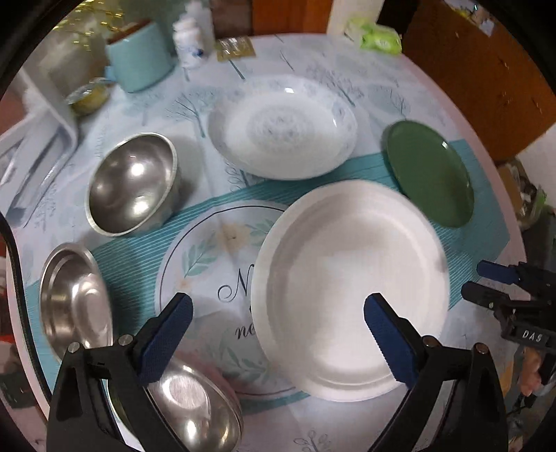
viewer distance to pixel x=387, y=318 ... 8 centimeters
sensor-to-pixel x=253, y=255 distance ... 21 centimeters
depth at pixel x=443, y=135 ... 28 centimeters
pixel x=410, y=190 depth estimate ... 24 centimeters
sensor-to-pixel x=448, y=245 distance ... 23 centimeters
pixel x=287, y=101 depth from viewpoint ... 27 centimeters
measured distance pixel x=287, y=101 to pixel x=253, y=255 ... 23 centimeters
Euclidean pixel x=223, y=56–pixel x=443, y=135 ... 45 centimeters
